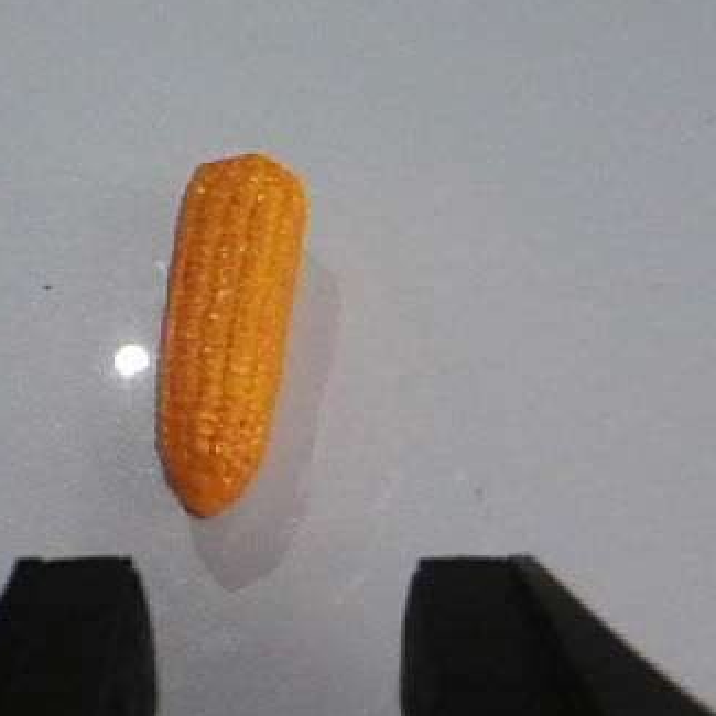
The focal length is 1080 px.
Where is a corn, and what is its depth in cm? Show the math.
Pixel: (236, 265)
Endpoints: (163, 325), (285, 344)
Size in the image = sqrt((285 - 163)**2 + (344 - 325)**2) = 123 px
True size ~ 4.2 cm
Depth = focal length * true size / size in the image = 1080 * 4.2 / 123 = 36.9 cm
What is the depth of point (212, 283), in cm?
37.0
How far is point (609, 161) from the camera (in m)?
0.429
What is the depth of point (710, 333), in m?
0.385
